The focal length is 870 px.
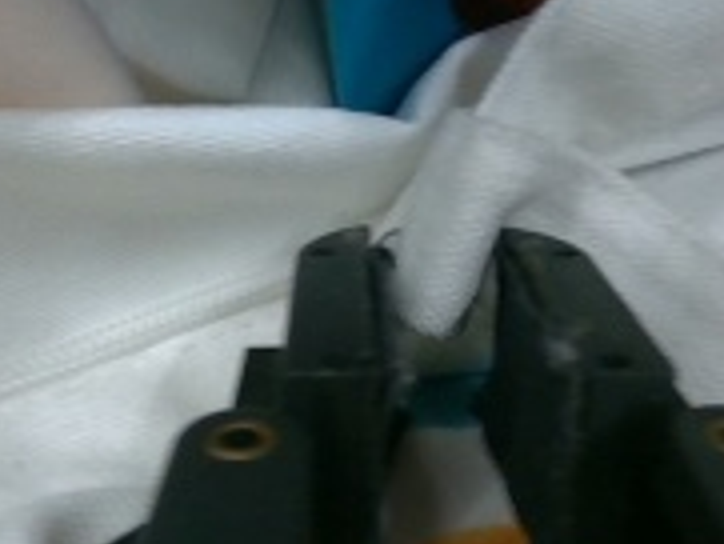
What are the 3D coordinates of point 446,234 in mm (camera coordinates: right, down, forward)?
(10, -5, 106)

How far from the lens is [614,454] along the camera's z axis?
75 millimetres

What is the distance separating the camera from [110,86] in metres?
0.154

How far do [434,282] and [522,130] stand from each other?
0.026 m

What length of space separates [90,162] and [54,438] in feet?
0.125

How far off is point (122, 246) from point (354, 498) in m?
0.066

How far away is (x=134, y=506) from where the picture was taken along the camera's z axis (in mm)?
109

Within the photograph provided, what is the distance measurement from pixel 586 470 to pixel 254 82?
10.5 cm

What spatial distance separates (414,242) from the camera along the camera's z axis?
0.361 feet

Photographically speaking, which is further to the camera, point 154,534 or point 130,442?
point 130,442

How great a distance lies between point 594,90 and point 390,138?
1.12 inches

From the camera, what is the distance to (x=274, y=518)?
0.205ft

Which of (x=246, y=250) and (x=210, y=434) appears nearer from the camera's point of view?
(x=210, y=434)

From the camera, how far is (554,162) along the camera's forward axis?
11.1 centimetres

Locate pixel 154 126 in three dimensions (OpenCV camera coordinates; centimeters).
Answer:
(-2.9, -2.0, 12.0)

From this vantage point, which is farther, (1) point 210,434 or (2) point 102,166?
(2) point 102,166

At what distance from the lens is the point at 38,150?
0.123 metres

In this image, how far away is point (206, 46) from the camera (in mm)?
158

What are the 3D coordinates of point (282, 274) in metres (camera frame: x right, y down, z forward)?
(-0.012, 0.000, 0.129)

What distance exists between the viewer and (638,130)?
0.120 meters
